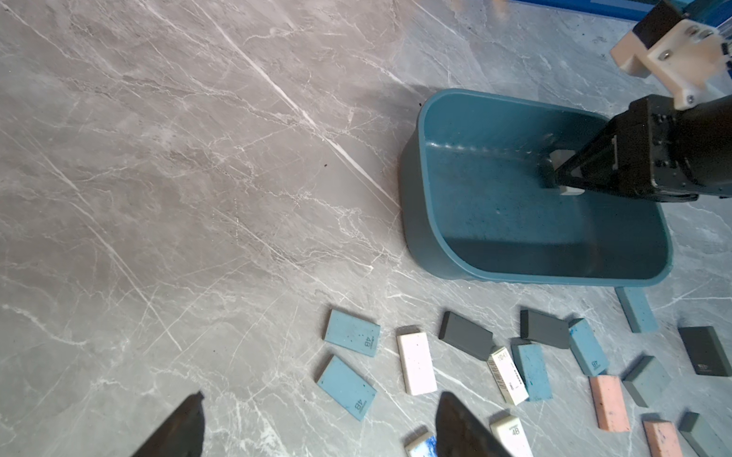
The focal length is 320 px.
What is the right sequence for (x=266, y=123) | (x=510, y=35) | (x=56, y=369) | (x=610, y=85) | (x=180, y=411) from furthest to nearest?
1. (x=610, y=85)
2. (x=510, y=35)
3. (x=266, y=123)
4. (x=56, y=369)
5. (x=180, y=411)

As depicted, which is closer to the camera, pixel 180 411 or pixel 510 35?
pixel 180 411

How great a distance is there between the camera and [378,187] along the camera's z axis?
1.053 feet

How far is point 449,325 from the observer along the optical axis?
11.44 inches

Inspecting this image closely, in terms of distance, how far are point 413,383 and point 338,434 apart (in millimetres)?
70

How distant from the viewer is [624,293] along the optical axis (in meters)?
0.373

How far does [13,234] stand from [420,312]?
33.1 cm

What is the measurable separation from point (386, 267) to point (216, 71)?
247 millimetres

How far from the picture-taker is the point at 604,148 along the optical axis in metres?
0.319

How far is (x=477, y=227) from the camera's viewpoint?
34.1cm

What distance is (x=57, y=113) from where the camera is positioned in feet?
0.779

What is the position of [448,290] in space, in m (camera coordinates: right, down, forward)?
(0.075, 0.055, 0.312)

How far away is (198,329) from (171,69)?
0.762ft

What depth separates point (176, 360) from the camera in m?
0.217

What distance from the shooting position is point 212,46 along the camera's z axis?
1.008 ft

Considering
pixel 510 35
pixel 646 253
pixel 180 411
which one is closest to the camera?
pixel 180 411

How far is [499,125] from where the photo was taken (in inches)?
13.57

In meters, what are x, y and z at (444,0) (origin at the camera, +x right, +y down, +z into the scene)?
(0.102, -0.287, 0.447)

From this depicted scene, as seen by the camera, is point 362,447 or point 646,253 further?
point 646,253

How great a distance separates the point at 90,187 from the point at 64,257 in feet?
0.182

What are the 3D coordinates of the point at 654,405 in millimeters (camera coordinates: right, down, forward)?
(277, 162, 350)

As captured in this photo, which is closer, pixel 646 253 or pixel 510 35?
pixel 646 253

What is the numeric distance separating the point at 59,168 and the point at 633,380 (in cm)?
54.6
